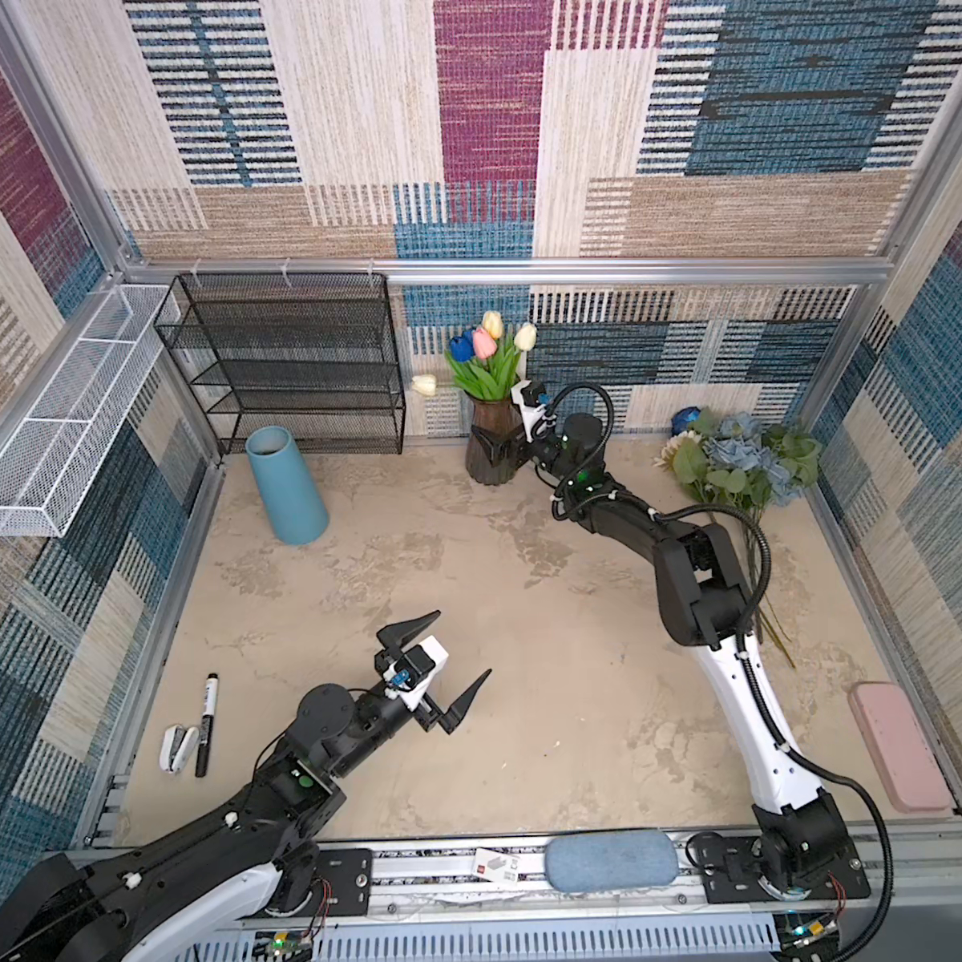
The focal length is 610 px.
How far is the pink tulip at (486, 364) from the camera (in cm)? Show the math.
Real span ≈ 11.7 cm
Opposite edges: (486, 329), (486, 398)
Span in the image = 398 - 329 = 69 px
Depth = focal length × real span / span in the image = 610 × 11.7 / 69 = 103.4 cm
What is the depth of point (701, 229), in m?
0.954
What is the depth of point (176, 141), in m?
0.822
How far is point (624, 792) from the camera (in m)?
0.816
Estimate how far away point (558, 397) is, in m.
0.925
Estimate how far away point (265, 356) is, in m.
1.110
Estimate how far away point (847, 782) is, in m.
0.720
